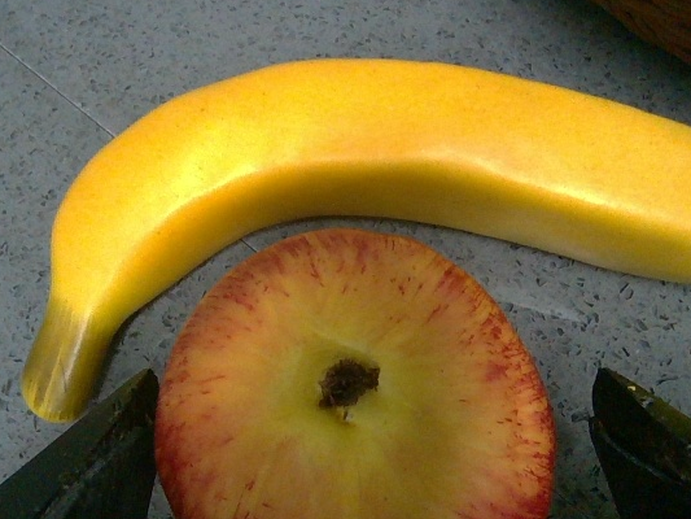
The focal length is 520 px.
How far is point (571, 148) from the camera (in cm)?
11.8
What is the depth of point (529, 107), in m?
0.121
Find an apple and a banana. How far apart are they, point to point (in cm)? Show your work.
Apple: at (355, 419), depth: about 7.4 cm
Banana: at (598, 182), depth: about 11.6 cm
Offset in the image plane: about 7.1 cm
Depth offset = 11.6 - 7.4 = 4.2 cm
Total distance = sqrt(offset in the image plane^2 + depth offset^2) = sqrt(7.1^2 + 4.2^2) = 8.2 cm
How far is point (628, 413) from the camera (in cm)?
8.6
